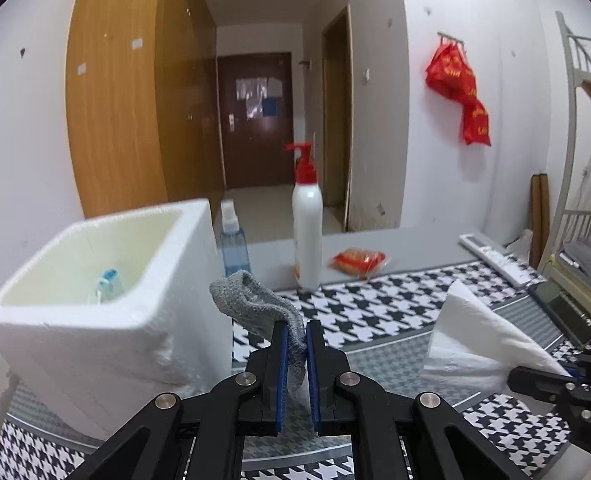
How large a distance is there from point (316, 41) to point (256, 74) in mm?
1060

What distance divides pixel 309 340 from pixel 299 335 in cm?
1.6

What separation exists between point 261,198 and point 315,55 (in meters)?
1.962

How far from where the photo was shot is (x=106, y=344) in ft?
0.293

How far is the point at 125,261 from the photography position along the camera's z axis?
0.235 m

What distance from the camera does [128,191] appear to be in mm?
1193

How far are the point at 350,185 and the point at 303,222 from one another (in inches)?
76.25

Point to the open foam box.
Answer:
[95, 287]

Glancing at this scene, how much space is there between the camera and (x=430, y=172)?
1305 millimetres

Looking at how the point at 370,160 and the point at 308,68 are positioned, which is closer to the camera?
the point at 370,160

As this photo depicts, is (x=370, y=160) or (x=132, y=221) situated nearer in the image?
(x=132, y=221)

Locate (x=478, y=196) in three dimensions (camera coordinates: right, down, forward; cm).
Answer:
(121.6, -31.8, 141.8)

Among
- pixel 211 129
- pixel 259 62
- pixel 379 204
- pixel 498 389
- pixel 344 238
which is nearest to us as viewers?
pixel 498 389

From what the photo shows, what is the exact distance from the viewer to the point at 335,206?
2.926 m

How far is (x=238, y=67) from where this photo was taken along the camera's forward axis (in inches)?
119.84

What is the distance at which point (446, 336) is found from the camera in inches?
5.45

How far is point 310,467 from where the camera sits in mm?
150

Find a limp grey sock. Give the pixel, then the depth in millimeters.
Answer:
(252, 300), 128 millimeters

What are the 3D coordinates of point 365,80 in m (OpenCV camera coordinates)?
(0.487, -1.136, 1.549)
